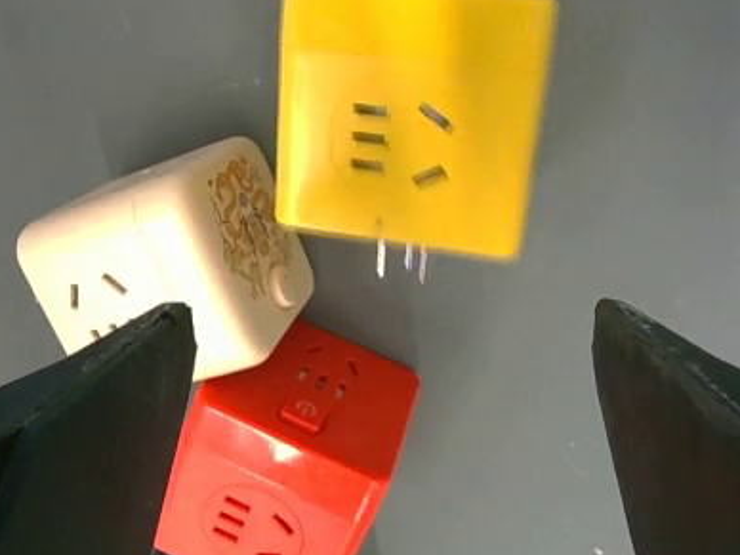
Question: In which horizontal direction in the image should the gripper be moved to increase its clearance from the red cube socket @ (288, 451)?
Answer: right

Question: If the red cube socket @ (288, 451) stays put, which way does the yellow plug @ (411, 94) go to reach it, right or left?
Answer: left

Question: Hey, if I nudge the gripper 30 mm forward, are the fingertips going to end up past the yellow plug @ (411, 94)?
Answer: no

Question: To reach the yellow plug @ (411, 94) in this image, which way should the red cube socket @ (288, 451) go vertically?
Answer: up

